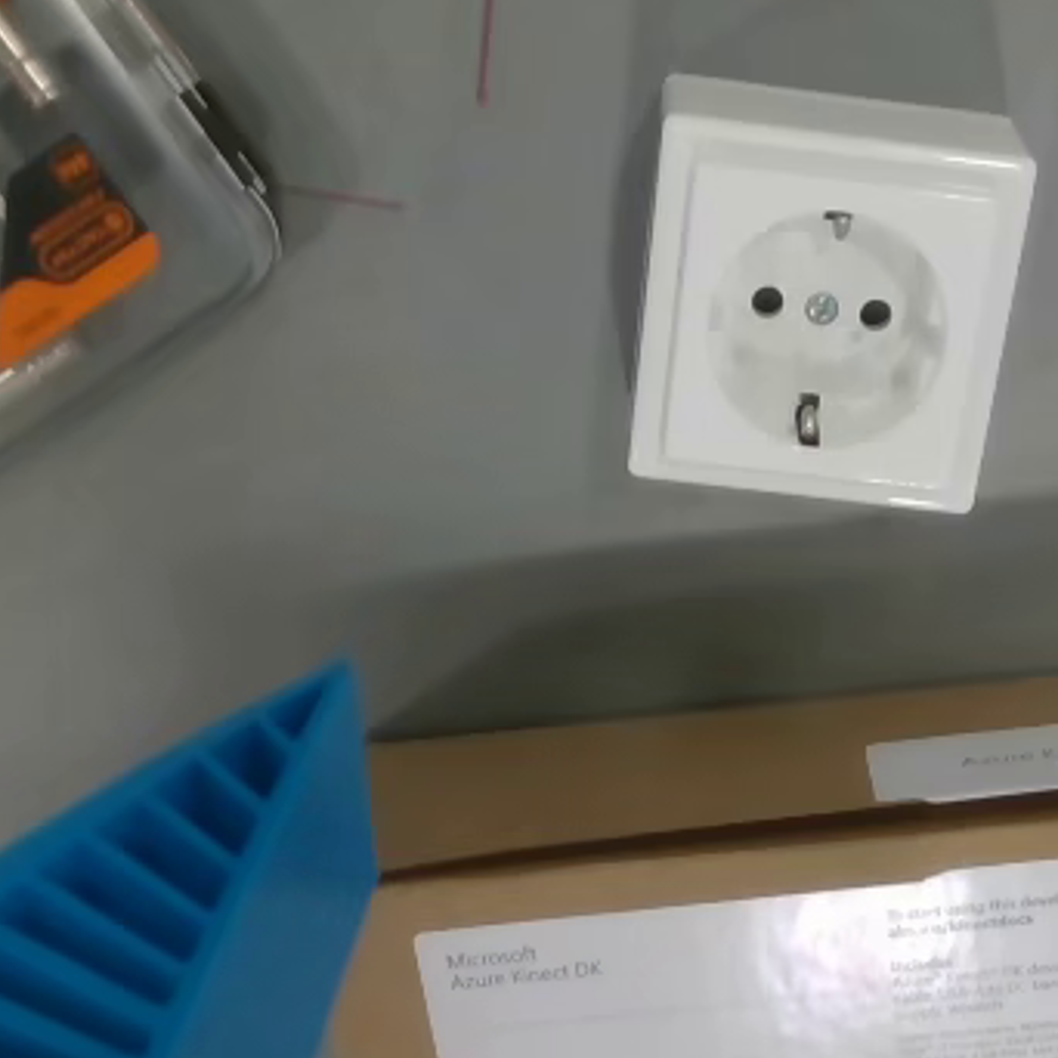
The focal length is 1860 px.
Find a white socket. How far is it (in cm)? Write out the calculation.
Position in the image: (836, 236)
Endpoints: (647, 274), (1006, 318)
Span in the image = sqrt((1006 - 647)^2 + (318 - 274)^2) = 362 px
True span: about 6.0 cm
Depth = focal length * true span / span in the image = 1860 * 6.0 / 362 = 30.8 cm
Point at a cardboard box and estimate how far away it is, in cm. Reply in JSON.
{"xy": [542, 824], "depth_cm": 35.0}
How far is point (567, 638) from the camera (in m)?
0.389
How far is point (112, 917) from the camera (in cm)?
11.8
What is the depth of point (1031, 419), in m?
0.369
